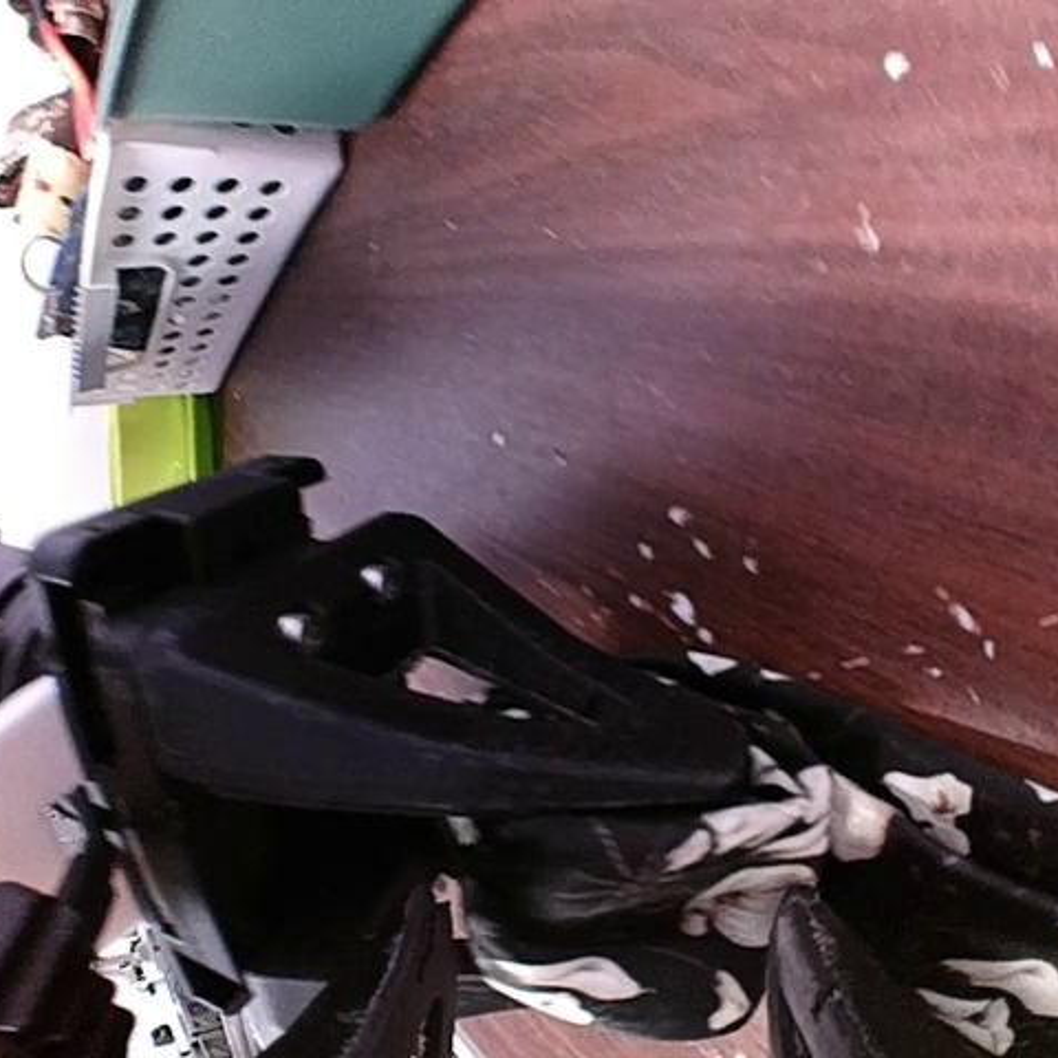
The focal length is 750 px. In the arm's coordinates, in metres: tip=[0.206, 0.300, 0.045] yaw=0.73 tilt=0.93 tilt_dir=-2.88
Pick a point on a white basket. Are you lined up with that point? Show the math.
White basket: pixel (210, 208)
Going straight down, the gripper lands at: (607, 924)
Offset right in the picture ≈ -0.176 m
Offset up in the picture ≈ 0.157 m
Picture right, in the arm's axes = (cos(yaw), sin(yaw)) = (cos(0.73), sin(0.73)) = (0.745, 0.667)
Picture up, in the arm's axes = (-sin(yaw), cos(yaw)) = (-0.667, 0.745)
Move = offset right · picture right + offset up · picture up = -0.176 · (0.745, 0.667) + 0.157 · (-0.667, 0.745) = (-0.236, 0.000) m
New position = tip + move = (0.206, 0.300) + (-0.236, 0.000) = (-0.030, 0.300) m
Distance to move = √((-0.236)² + 0.000²) = 0.236 m
Lined up (within 0.02 m)? 0.236 ≥ 0.02, so no
